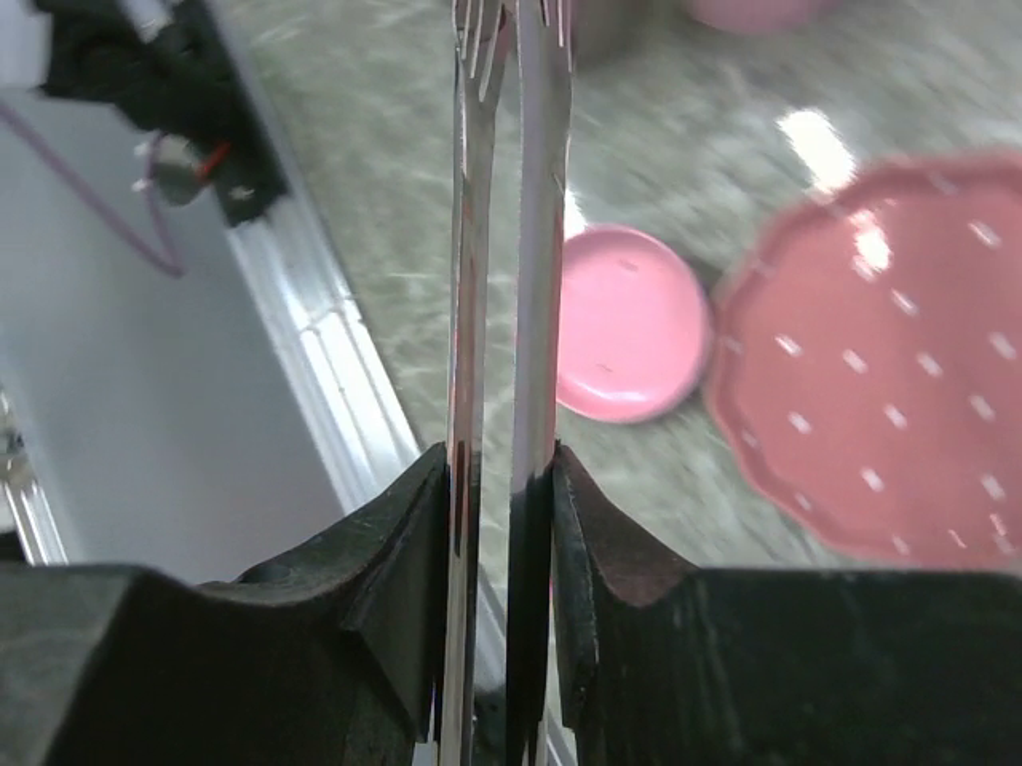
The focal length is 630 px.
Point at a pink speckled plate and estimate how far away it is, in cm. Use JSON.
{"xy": [864, 386], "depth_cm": 31.5}
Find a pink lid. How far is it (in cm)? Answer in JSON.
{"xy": [633, 302], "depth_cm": 36.5}
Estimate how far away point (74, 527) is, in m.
0.677
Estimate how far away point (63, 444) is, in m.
0.674
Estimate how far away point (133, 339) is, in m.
0.602
